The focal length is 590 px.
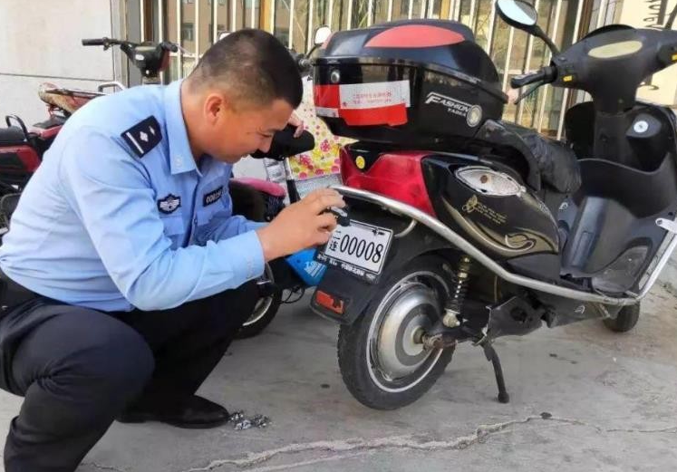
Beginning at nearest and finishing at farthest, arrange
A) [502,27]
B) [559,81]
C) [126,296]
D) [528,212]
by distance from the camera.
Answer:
[126,296]
[528,212]
[559,81]
[502,27]

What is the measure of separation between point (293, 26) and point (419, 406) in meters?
3.86

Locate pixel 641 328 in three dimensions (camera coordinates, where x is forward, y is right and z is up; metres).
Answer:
(2.89, 1.49, -0.46)

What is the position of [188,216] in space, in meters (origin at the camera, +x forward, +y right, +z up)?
(1.59, -0.41, 0.05)

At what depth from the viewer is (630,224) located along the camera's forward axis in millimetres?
2554

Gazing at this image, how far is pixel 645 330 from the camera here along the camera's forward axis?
287cm

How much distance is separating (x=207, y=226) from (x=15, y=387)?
0.66m

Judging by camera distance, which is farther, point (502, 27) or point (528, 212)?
point (502, 27)

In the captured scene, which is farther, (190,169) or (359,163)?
(359,163)

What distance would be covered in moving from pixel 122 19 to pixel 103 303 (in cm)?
418

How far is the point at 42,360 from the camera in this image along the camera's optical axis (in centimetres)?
134

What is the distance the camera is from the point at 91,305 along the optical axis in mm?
1510

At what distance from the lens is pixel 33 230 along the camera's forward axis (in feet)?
4.73

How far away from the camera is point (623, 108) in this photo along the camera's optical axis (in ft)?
7.78

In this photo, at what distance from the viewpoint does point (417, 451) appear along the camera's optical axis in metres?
1.84

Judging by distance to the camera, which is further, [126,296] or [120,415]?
[120,415]

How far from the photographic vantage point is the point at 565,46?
518 centimetres

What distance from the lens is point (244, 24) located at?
5.31 meters

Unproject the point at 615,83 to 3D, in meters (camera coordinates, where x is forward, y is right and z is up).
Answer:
(2.27, 1.07, 0.59)

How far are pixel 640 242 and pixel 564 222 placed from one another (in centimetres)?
33

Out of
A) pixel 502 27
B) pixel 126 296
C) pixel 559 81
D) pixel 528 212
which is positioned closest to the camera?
pixel 126 296

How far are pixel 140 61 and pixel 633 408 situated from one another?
2737 millimetres

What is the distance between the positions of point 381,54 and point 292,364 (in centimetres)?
131
